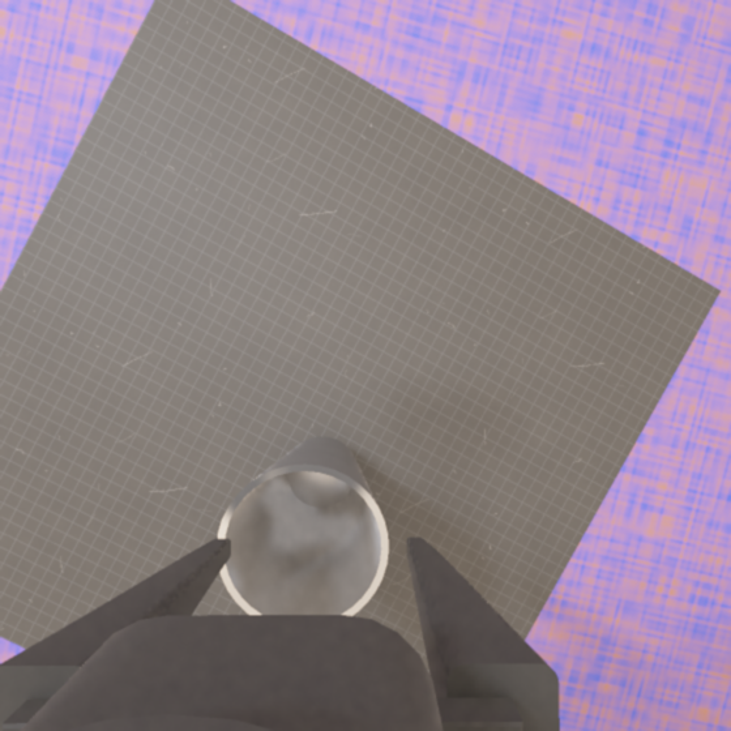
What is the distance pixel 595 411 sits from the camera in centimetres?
26.3

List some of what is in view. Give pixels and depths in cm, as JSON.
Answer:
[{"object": "cup", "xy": [306, 535], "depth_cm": 22.1}]

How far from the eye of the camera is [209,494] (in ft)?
0.834

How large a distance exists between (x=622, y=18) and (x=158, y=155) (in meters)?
0.325

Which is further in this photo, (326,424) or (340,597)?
(326,424)

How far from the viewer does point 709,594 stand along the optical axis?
0.272m

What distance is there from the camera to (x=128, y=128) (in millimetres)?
243

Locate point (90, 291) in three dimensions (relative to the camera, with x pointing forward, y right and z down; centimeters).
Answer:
(24.6, -18.1, -4.9)

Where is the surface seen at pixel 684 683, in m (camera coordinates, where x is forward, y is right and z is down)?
(0.274, 0.234, 0.233)

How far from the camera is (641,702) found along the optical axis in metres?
0.273

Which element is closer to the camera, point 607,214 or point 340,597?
point 340,597

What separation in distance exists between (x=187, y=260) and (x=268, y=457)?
0.142 meters

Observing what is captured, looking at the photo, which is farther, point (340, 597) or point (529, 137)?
point (529, 137)

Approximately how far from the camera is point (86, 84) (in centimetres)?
24.2

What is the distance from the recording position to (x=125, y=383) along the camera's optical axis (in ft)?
0.818

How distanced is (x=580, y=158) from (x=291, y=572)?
315mm

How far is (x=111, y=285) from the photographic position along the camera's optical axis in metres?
0.247

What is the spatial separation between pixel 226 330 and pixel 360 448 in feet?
0.396
